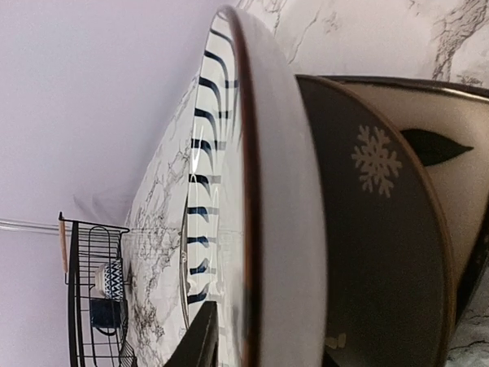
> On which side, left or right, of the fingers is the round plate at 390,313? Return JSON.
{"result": "right"}
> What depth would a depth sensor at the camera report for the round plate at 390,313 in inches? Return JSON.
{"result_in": 2.8}
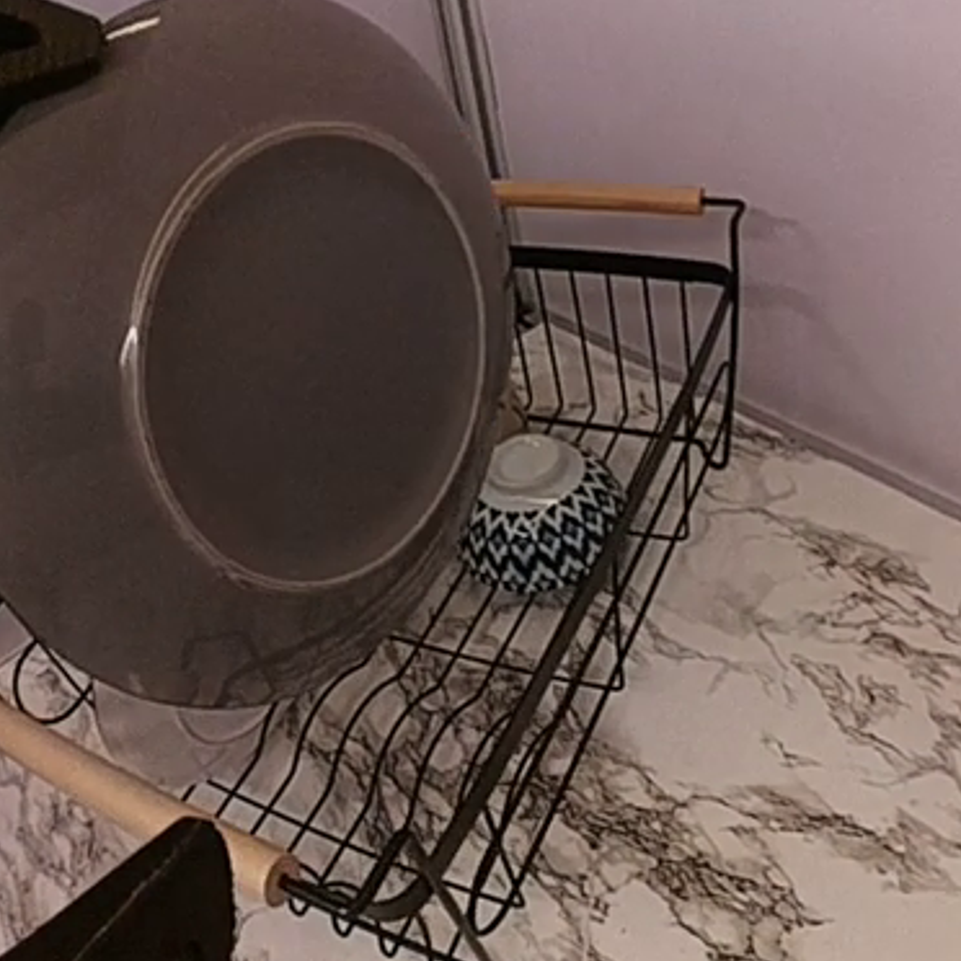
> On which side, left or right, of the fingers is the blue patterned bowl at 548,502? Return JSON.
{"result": "left"}
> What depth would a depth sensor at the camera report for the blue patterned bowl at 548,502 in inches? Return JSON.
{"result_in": 20.6}
